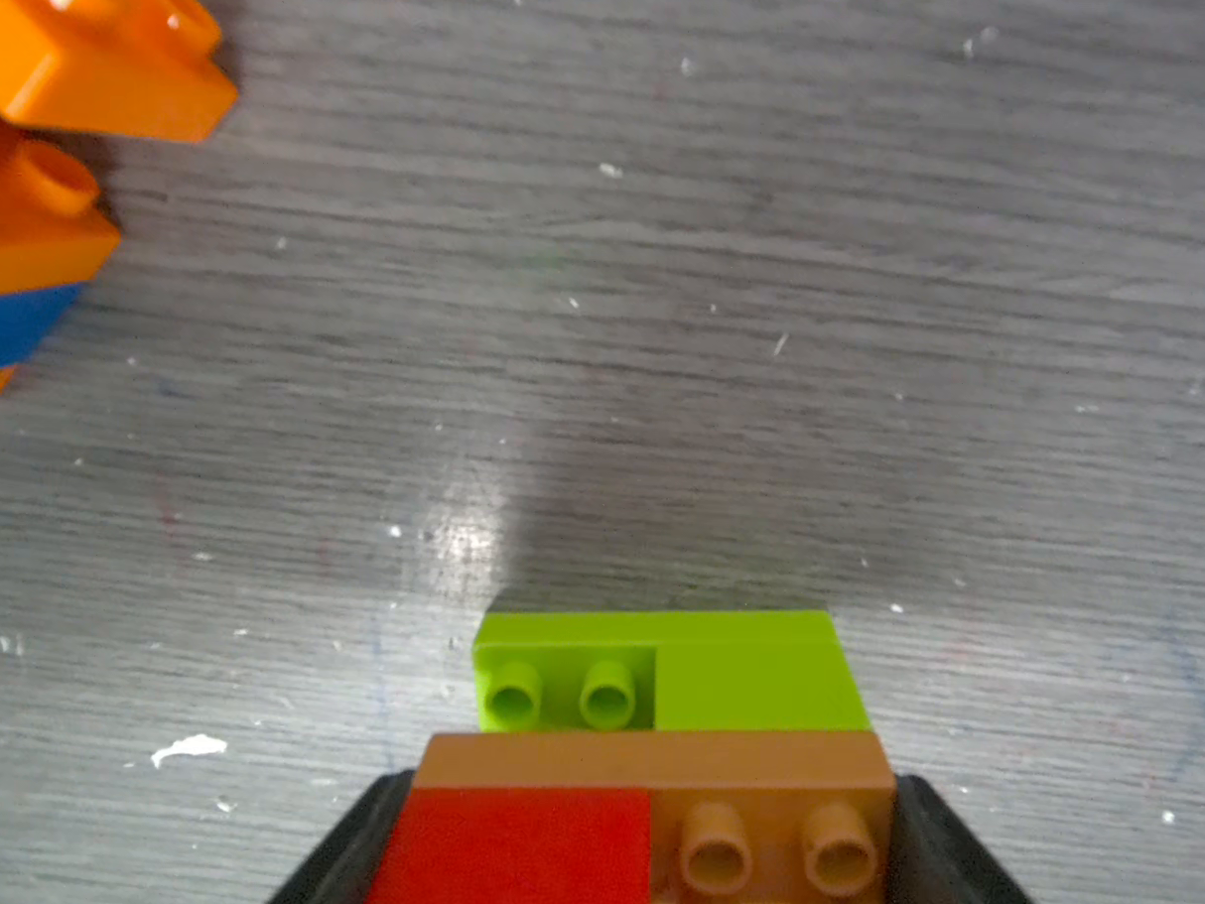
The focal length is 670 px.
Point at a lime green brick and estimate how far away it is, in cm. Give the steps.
Position in the image: (568, 668)
Endpoints: (476, 671), (847, 669)
Size in pixels = √((847 − 476)² + (671 − 669)²) = 371 px
Real size ≈ 5.9 cm
Depth = focal length × real size ÷ size in pixels = 670 × 5.9 ÷ 371 = 10.7 cm
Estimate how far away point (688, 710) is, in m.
0.095
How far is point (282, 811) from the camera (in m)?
0.137
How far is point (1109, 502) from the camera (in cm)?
11.1
